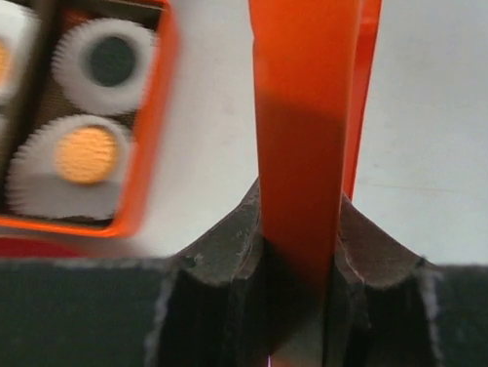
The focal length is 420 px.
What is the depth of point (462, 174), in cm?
40.0
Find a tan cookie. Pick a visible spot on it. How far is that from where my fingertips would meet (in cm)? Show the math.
Where the fingertips would meet: pixel (297, 180), depth ~ 14.9 cm
Tan cookie: pixel (87, 146), depth ~ 34.6 cm
Ahead = object depth - fingertip depth = 34.6 - 14.9 = 19.7 cm
Right of the fingertips ~ -17.6 cm
Down from the fingertips ~ -0.5 cm
Straight-line distance = sqrt(ahead**2 + right**2 + down**2) = sqrt(19.7**2 + (-17.6)**2 + (-0.5)**2) = 26.4 cm
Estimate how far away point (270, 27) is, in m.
0.066
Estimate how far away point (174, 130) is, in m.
0.376
